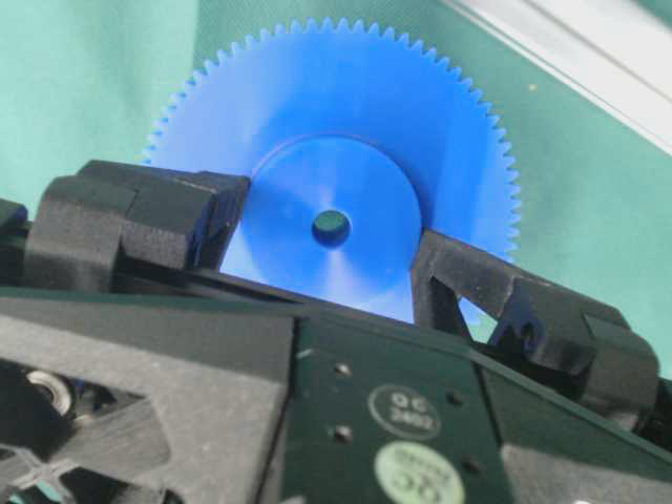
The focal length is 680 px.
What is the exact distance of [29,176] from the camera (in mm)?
231

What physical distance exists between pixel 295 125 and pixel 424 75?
0.116 ft

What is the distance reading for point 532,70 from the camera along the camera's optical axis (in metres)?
0.225

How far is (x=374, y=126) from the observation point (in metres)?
0.177

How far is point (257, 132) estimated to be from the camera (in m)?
0.176

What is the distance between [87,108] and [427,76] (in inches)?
4.62

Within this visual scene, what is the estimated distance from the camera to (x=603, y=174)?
0.241m

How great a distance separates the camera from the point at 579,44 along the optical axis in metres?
0.223

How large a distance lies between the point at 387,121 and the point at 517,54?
73 mm

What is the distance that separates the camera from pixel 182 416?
89mm

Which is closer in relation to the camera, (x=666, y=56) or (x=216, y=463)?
(x=216, y=463)

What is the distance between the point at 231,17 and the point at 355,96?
0.064m

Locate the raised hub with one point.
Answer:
(316,179)

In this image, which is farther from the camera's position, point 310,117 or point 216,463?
point 310,117

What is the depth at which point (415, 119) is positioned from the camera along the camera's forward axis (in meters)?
0.177

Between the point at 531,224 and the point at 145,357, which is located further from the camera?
the point at 531,224

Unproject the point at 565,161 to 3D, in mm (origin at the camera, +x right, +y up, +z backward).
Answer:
(82, 35, -238)

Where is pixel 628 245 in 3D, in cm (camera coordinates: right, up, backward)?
(11.0, 0.6, -25.2)
